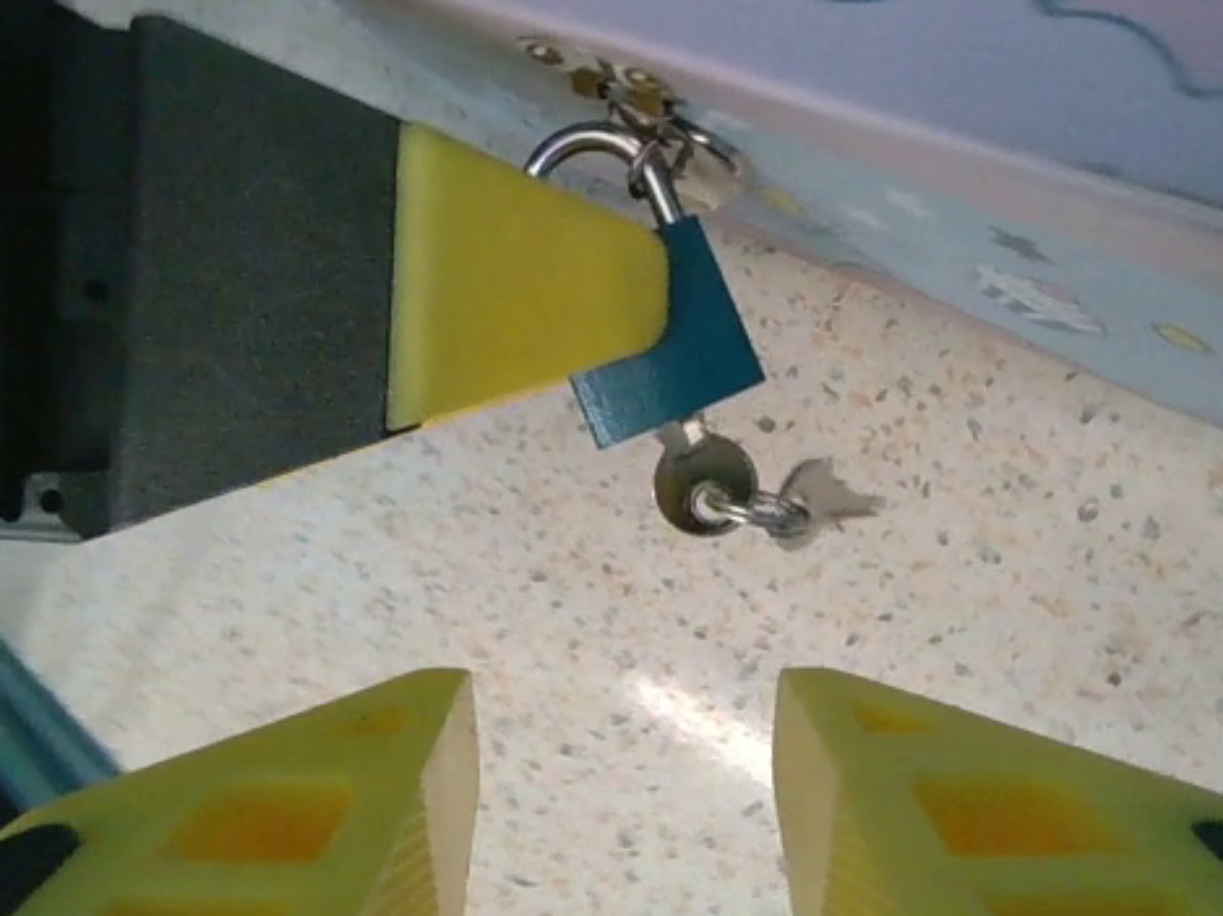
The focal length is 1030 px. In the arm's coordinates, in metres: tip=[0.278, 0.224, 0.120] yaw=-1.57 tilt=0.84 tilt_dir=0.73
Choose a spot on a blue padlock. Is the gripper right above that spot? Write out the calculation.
Blue padlock: pixel (679, 377)
Going straight down, the gripper lands at: (995, 597)
Gap right in the picture ≈ -0.014 m
Gap up in the picture ≈ 0.034 m
Picture right, in the arm's axes = (cos(yaw), sin(yaw)) = (cos(-1.57), sin(-1.57)) = (0.001, -1.000)
Picture up, in the arm's axes = (-sin(yaw), cos(yaw)) = (1.000, 0.001)
Move = gap right × picture right + gap up × picture up = -0.014 × (0.001, -1.000) + 0.034 × (1.000, 0.001) = (0.034, 0.014) m
Goal = tip + move = (0.278, 0.224) + (0.034, 0.014) = (0.312, 0.238) m
Length of the move = √(0.034² + 0.014²) = 0.037 m
Lined up (within 0.02 m)? 0.037 ≥ 0.02, so no
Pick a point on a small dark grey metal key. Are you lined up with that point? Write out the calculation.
Small dark grey metal key: pixel (715, 481)
Going straight down, the gripper lands at: (995, 597)
Gap right in the picture ≈ -0.015 m
Gap up in the picture ≈ 0.021 m
Picture right, in the arm's axes = (cos(yaw), sin(yaw)) = (cos(-1.57), sin(-1.57)) = (0.001, -1.000)
Picture up, in the arm's axes = (-sin(yaw), cos(yaw)) = (1.000, 0.001)
Move = gap right × picture right + gap up × picture up = -0.015 × (0.001, -1.000) + 0.021 × (1.000, 0.001) = (0.021, 0.015) m
Goal = tip + move = (0.278, 0.224) + (0.021, 0.015) = (0.299, 0.239) m
Length of the move = √(0.021² + 0.015²) = 0.026 m
Lined up (within 0.02 m)? 0.026 ≥ 0.02, so no
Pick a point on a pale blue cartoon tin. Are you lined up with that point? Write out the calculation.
Pale blue cartoon tin: pixel (1023, 16)
Going straight down, the gripper lands at: (995, 597)
Gap right in the picture ≈ 0.036 m
Gap up in the picture ≈ 0.061 m
Picture right, in the arm's axes = (cos(yaw), sin(yaw)) = (cos(-1.57), sin(-1.57)) = (0.001, -1.000)
Picture up, in the arm's axes = (-sin(yaw), cos(yaw)) = (1.000, 0.001)
Move = gap right × picture right + gap up × picture up = 0.036 × (0.001, -1.000) + 0.061 × (1.000, 0.001) = (0.061, -0.036) m
Goal = tip + move = (0.278, 0.224) + (0.061, -0.036) = (0.339, 0.188) m
Length of the move = √(0.061² + (-0.036)²) = 0.071 m
Lined up (within 0.02 m)? 0.071 ≥ 0.02, so no
